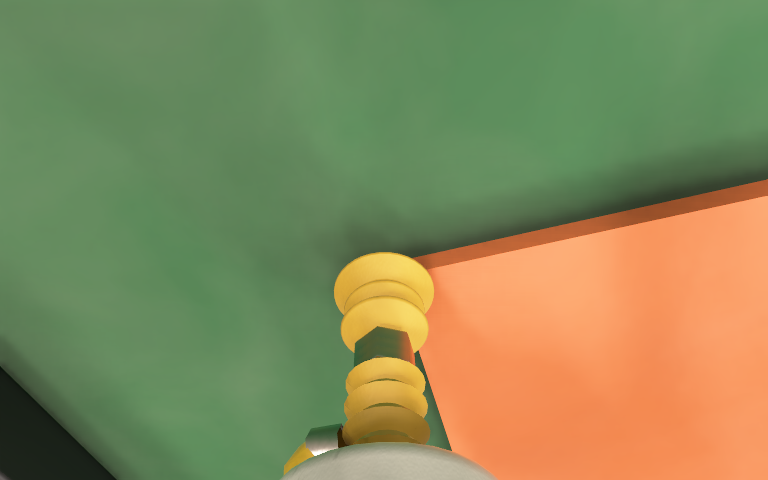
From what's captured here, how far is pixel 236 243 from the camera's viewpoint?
0.431 ft

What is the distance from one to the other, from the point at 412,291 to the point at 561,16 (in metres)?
0.065

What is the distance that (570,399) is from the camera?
150mm

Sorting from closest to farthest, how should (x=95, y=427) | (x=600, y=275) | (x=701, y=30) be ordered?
(x=701, y=30) → (x=600, y=275) → (x=95, y=427)

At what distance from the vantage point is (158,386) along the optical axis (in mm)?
163

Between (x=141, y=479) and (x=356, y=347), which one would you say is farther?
(x=141, y=479)

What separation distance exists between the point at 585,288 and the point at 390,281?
0.051 metres

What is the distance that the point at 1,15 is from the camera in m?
0.100

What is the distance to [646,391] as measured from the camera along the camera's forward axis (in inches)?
5.83

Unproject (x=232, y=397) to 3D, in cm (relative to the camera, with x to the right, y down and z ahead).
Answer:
(-5.1, 5.3, 16.6)

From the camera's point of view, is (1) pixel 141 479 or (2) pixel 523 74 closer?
(2) pixel 523 74

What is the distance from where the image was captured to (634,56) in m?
0.105

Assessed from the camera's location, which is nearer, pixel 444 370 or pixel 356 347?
pixel 356 347

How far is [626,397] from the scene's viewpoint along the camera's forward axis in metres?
0.150

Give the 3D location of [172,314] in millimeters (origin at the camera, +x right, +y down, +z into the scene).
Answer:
(-62, 22, 146)

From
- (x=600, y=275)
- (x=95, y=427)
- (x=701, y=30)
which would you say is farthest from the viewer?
(x=95, y=427)

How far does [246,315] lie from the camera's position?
14.6 centimetres

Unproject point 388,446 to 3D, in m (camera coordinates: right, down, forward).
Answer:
(0.001, 0.028, 0.067)

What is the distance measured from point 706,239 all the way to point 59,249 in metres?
0.163

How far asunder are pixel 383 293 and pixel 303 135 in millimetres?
41

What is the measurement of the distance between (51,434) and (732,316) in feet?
0.698

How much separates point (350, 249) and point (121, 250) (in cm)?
6.1

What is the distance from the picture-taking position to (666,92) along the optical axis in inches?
4.30
